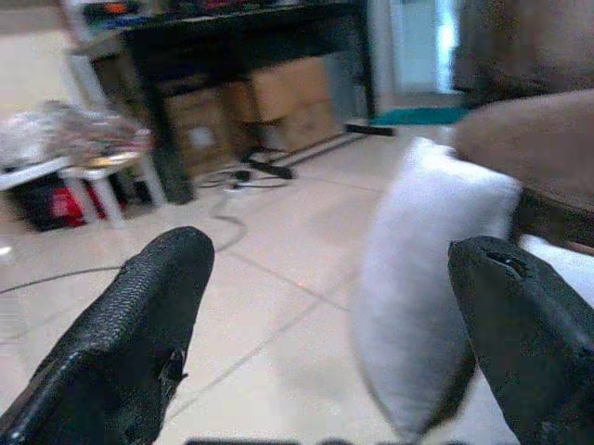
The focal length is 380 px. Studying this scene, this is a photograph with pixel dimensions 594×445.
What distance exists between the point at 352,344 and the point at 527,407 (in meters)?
0.730

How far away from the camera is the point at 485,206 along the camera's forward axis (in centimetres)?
43.1

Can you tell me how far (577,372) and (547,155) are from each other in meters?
0.473

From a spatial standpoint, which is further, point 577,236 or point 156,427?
point 577,236

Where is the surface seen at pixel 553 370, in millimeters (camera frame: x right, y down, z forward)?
(42, 25, 63)

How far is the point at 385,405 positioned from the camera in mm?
588

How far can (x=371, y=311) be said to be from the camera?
1.920 feet

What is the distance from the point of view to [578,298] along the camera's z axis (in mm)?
68

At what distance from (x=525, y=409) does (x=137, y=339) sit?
72 mm

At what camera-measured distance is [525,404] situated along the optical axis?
7.1 centimetres

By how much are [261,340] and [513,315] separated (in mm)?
795

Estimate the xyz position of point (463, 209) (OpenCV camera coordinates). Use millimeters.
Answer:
(191, -16, 446)

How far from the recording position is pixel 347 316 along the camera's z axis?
839 millimetres

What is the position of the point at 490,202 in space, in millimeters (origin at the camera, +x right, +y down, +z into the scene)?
(213, -22, 427)

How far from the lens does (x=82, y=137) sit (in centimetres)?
138.5

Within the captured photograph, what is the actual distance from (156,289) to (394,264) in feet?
1.627

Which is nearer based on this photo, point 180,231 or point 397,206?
point 180,231

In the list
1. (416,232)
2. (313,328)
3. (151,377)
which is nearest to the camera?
(151,377)

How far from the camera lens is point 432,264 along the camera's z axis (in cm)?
48.2

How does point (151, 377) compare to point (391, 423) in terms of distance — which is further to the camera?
point (391, 423)

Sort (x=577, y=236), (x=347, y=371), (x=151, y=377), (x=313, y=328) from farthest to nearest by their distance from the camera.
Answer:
(x=313, y=328)
(x=347, y=371)
(x=577, y=236)
(x=151, y=377)

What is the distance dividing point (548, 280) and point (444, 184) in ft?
1.395

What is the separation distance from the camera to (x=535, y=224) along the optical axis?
45.2cm
